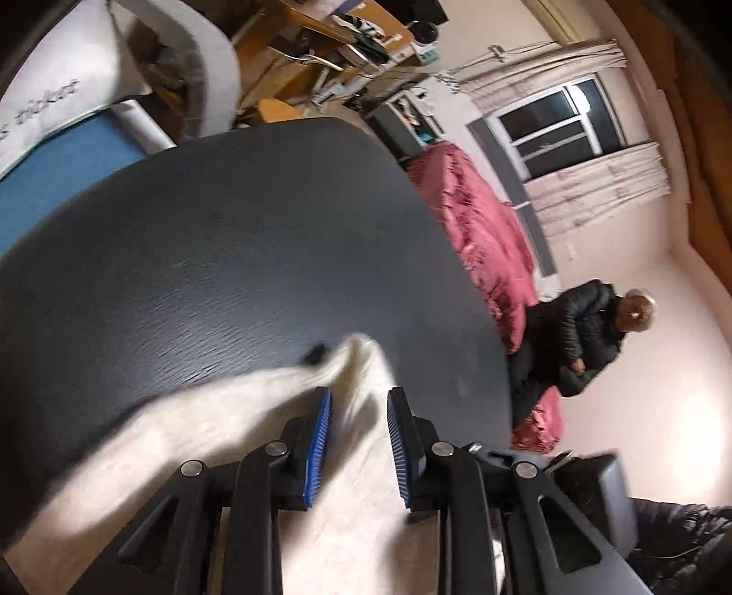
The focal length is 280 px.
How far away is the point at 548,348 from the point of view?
3.284 feet

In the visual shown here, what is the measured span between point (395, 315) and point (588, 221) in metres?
3.186

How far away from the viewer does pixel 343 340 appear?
17.5 centimetres

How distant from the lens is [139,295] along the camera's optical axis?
3.53 inches

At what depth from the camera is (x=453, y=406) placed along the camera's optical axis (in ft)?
0.870

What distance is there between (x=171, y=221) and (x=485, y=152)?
2777 millimetres

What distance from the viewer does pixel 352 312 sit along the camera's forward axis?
7.47 inches

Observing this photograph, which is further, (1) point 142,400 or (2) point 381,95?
(2) point 381,95

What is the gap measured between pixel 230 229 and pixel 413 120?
8.056ft

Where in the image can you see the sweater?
(361, 353)

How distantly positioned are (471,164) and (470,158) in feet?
0.968

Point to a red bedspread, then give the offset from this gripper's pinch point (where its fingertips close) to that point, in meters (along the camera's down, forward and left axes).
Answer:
(476, 219), offset (-0.408, 0.805, -0.430)

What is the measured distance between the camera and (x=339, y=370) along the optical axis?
0.140 m

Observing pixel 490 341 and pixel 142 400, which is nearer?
pixel 142 400

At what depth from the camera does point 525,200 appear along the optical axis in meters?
2.291

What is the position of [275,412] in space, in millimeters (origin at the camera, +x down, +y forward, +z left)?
(40, 114, 36)

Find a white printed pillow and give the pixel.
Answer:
(45, 101)

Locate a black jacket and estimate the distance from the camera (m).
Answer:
[585,329], 0.921 m

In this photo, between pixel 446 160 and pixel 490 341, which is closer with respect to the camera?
pixel 490 341

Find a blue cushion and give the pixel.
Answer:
[59,182]

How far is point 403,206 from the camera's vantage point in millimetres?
332

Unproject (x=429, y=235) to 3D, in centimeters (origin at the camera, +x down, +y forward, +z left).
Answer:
(-11.5, 36.5, -9.5)
